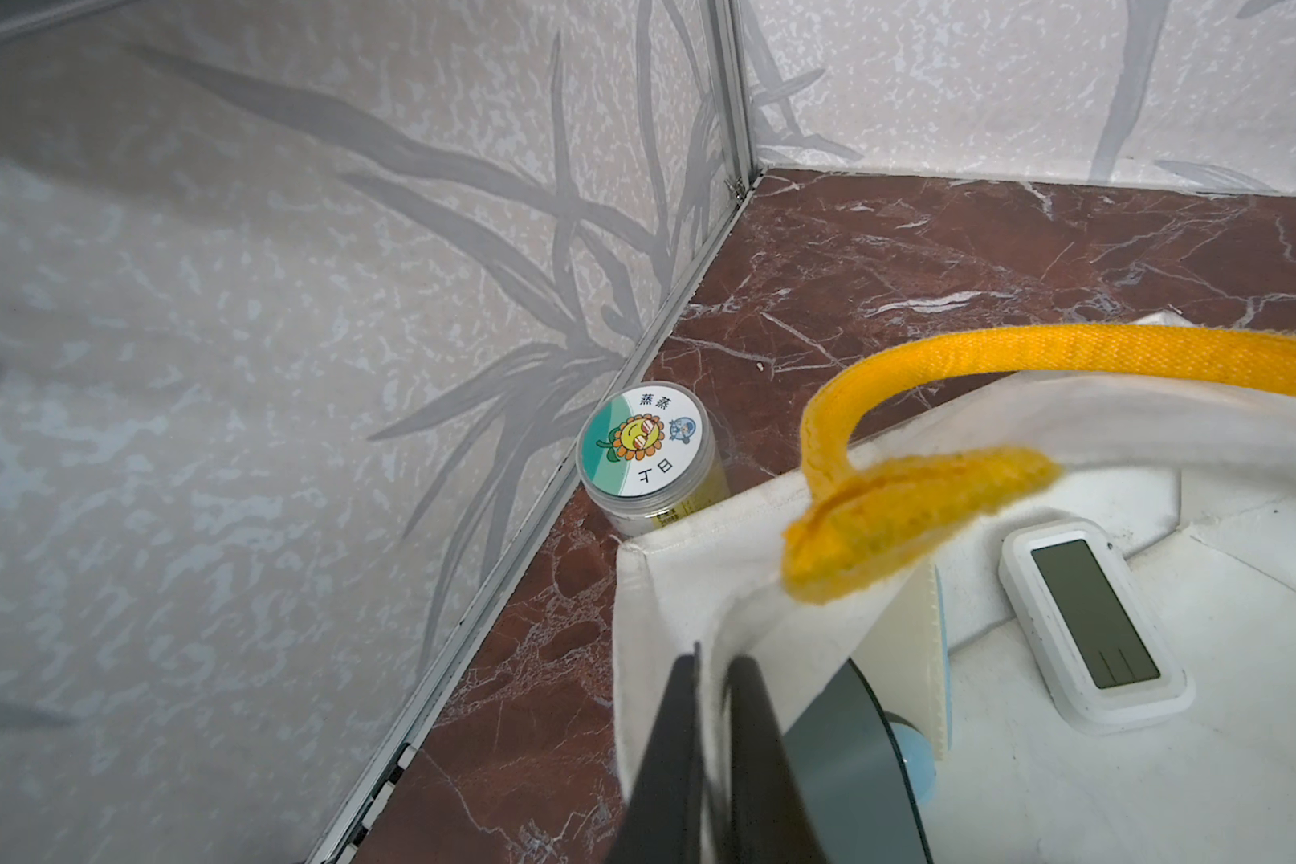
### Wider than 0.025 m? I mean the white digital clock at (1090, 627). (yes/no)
yes

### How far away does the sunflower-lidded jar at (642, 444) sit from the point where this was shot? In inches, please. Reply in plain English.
Looking through the camera, the sunflower-lidded jar at (642, 444) is about 12.5 in away.

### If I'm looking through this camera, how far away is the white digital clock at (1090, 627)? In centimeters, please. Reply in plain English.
From the viewpoint of this photo, the white digital clock at (1090, 627) is 26.5 cm away.

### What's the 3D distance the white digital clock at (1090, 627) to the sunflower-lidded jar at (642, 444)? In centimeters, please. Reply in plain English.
The white digital clock at (1090, 627) and the sunflower-lidded jar at (642, 444) sit about 24.6 cm from each other.

